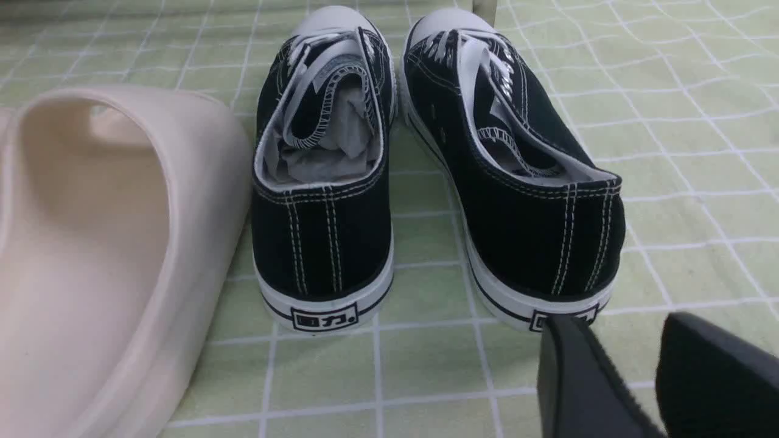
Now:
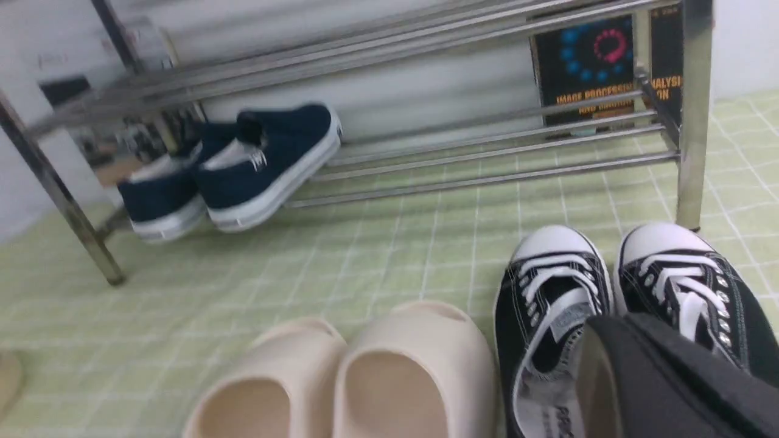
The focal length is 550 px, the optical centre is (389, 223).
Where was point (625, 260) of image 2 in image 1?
[412, 44]
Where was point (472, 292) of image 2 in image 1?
[239, 93]
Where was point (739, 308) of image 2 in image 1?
[525, 76]
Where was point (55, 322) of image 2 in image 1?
out of view
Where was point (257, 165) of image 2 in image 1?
out of view
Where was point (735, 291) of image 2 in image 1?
[523, 63]
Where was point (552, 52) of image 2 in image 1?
out of view
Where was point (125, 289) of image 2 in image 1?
out of view
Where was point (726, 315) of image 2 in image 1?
[512, 79]
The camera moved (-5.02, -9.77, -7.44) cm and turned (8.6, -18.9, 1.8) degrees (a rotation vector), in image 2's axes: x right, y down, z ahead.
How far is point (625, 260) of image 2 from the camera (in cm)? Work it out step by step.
Match in image 1: (412, 44)
Lens distortion: small
Without the rotation = (412, 44) rotated by (-8.6, 18.9, -1.8) degrees = (594, 120)
Shift in y = 120 - 260 = -140 px
Pixels from centre = 120 - 223 = -103 px
Depth = (focal length * move down - pixels from centre * move ahead) / shift = (550 * (-9.77) - (-103) * (-7.44)) / (-140) = (-5373.5 - 766.32) / (-140) = -6139.82 / (-140) = 43.9 cm
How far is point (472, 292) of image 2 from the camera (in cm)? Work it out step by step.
Match in image 1: (239, 93)
Lens distortion: small
Without the rotation = (239, 93) rotated by (-8.6, 18.9, -1.8) degrees = (423, 183)
Shift in y = 183 - 292 = -109 px
Pixels from centre = 183 - 223 = -40 px
Depth = (focal length * move down - pixels from centre * move ahead) / shift = (550 * (-9.77) - (-40) * (-7.44)) / (-109) = (-5373.5 - 297.6) / (-109) = -5671.1 / (-109) = 52.0 cm
